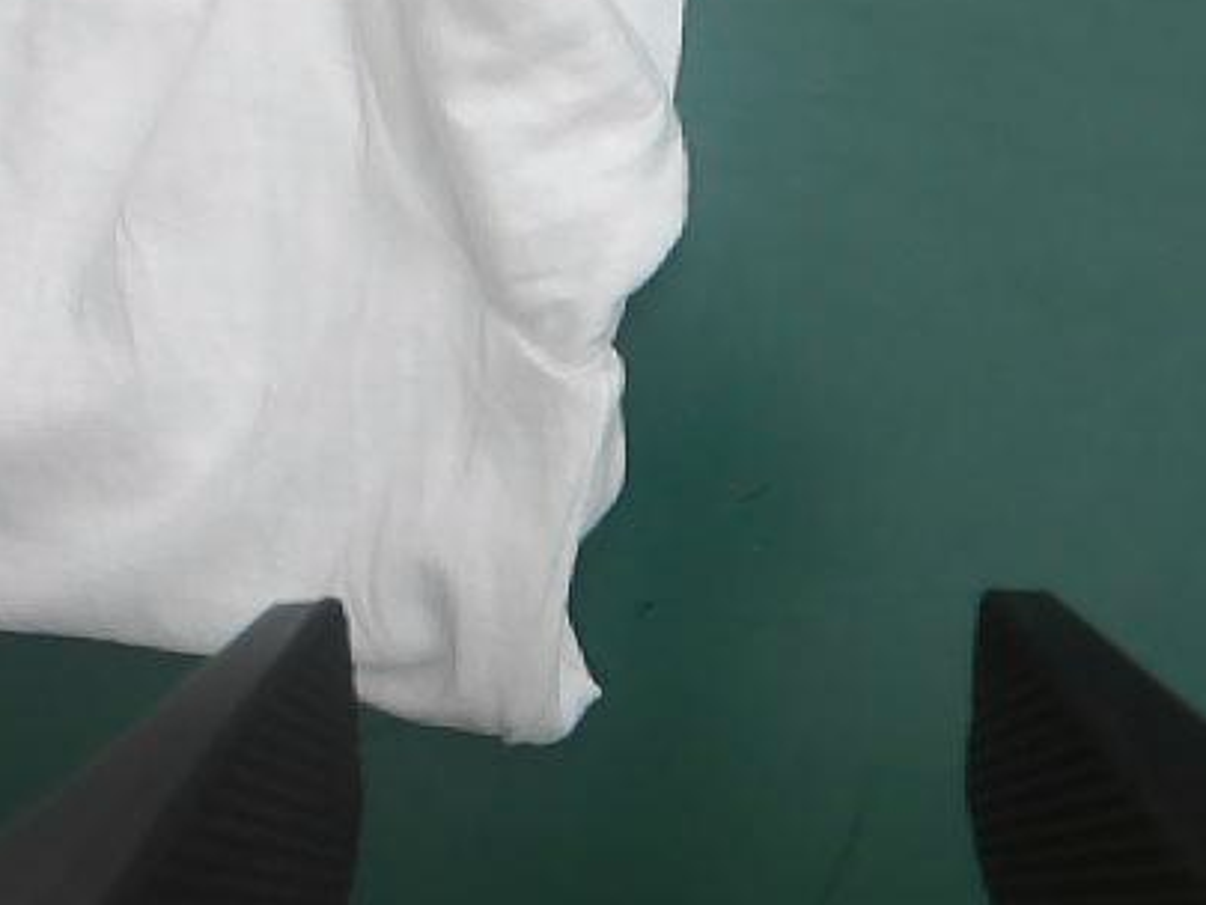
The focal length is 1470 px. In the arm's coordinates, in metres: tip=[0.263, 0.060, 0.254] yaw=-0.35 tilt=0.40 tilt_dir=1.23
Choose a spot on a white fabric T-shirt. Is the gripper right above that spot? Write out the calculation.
White fabric T-shirt: at (180, 43)
Going straight down, the gripper lands at: (637, 507)
Gap right in the image ≈ -0.092 m
Gap up in the image ≈ 0.091 m
Image right, in the arm's axes = (cos(yaw), sin(yaw)) = (cos(-0.35), sin(-0.35)) = (0.939, -0.343)
Image up, in the arm's axes = (-sin(yaw), cos(yaw)) = (0.343, 0.939)
Move = gap right × image right + gap up × image up = -0.092 × (0.939, -0.343) + 0.091 × (0.343, 0.939) = (-0.055, 0.117) m
Target = tip + move = (0.263, 0.060) + (-0.055, 0.117) = (0.208, 0.177) m
Distance to move = √((-0.055)² + 0.117²) = 0.129 m
Lined up (within 0.02 m)? 0.129 ≥ 0.02, so no
